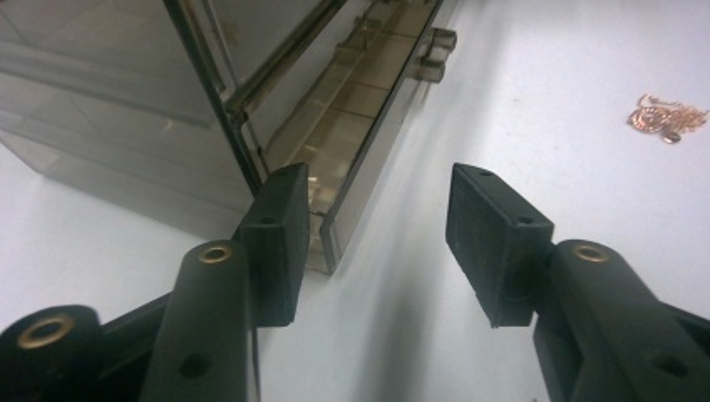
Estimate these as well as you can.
### Is the spot at pixel (124, 126) nearer the camera than the spot at pixel (51, 143), or is it the reverse? Format: JSON
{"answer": "spot at pixel (124, 126)"}

### Let me know whether the spot at pixel (218, 270) is farther from the camera than 16 centimetres. Format: JSON
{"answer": false}

### Can you tell how far the spot at pixel (253, 25) is from the camera? Use cm. Format: JSON
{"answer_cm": 7.7}

### How far from the camera would you say the spot at pixel (36, 230) is? Use cm. Format: JSON
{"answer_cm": 15.1}

### How far is the spot at pixel (491, 215) from me, looking through this camera? Use cm. Format: JSON
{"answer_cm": 7.9}

### Where along the depth axis is the spot at pixel (397, 151), counting from the camera? Use cm. Format: JSON
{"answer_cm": 16.4}

